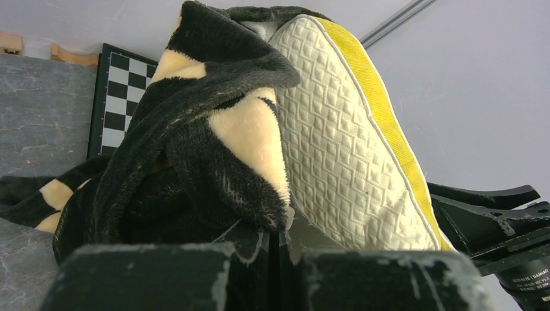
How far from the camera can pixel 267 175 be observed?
10.3cm

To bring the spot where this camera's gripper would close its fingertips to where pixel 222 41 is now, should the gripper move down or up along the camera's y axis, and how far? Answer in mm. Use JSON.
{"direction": "up", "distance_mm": 90}

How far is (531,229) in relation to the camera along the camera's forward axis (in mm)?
246

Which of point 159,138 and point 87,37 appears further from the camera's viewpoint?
point 87,37

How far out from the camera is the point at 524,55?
24.30 inches

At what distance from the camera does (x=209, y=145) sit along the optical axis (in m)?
0.118

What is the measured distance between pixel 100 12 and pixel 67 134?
0.230 metres

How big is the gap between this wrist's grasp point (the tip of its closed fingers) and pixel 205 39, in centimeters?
10.5

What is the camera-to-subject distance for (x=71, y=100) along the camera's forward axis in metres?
0.527

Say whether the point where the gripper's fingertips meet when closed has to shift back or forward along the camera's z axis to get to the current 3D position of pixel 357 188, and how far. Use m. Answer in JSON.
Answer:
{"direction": "forward", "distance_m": 0.088}

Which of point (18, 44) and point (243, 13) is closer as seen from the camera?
point (243, 13)

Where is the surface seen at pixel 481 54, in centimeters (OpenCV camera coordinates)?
(48.7, -24.5, 66.9)

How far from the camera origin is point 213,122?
123 millimetres

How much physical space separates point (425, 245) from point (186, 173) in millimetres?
205

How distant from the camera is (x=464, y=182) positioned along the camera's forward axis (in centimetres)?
70.3

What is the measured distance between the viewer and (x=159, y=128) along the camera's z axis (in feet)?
0.404

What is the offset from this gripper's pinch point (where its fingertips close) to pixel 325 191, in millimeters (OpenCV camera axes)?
(43, 13, 100)

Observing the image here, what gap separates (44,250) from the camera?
426mm

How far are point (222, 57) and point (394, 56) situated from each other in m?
0.767

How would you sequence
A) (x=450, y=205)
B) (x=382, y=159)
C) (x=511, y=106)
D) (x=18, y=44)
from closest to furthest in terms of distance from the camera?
(x=382, y=159), (x=450, y=205), (x=18, y=44), (x=511, y=106)

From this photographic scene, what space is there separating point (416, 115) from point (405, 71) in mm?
131

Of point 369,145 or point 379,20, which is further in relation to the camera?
point 379,20

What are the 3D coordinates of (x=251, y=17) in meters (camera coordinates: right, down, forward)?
(-0.024, -0.124, 0.247)

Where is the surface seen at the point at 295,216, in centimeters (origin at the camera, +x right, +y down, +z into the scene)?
(0.6, 2.1, 10.0)

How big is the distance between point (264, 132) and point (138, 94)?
1.843 feet

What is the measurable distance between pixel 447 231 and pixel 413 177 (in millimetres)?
83

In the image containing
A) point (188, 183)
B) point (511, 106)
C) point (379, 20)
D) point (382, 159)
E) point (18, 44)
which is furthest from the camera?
point (379, 20)
